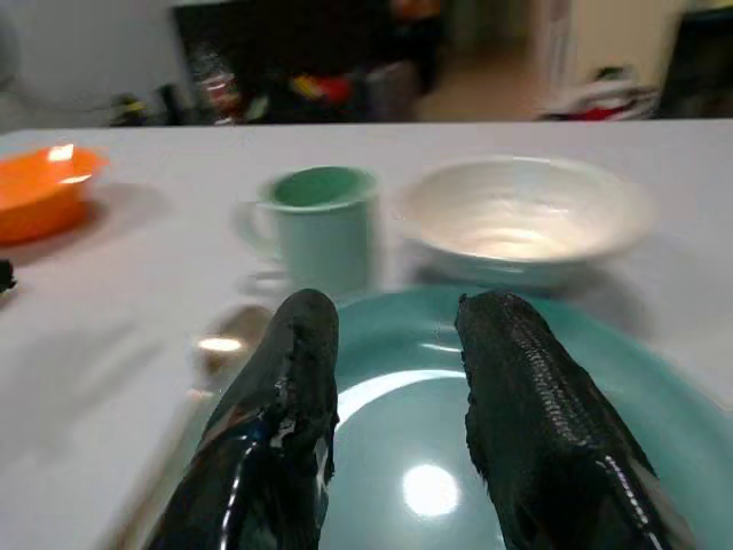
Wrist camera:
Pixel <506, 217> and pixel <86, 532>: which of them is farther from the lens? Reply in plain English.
Pixel <506, 217> is the farther one.
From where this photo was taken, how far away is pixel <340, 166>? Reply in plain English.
I'd estimate 34.6 cm.
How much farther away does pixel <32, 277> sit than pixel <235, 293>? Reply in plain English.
Roughly 5.9 cm.
